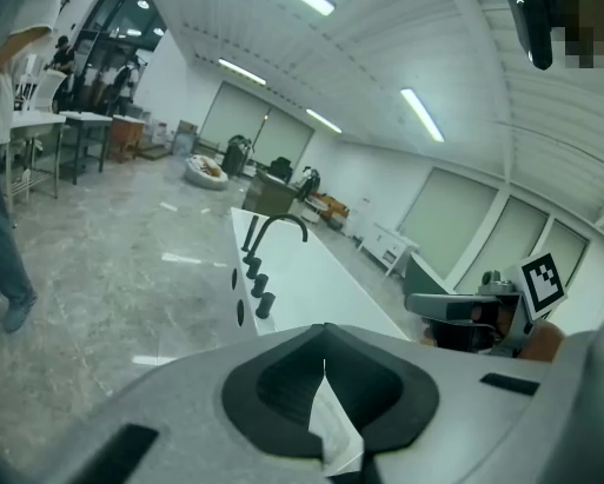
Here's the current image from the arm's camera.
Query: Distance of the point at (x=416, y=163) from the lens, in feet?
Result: 11.8
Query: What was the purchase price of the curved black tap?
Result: The price of the tap cannot be determined from the photo.
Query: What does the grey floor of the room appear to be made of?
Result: Polished stone or tile
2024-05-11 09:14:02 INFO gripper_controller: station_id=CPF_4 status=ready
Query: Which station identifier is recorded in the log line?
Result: The recorded station identifier is CPF_4.
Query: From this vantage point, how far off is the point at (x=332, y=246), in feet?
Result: 11.3
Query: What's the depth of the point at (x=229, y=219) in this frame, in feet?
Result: 4.2
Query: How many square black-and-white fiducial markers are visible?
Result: One marker
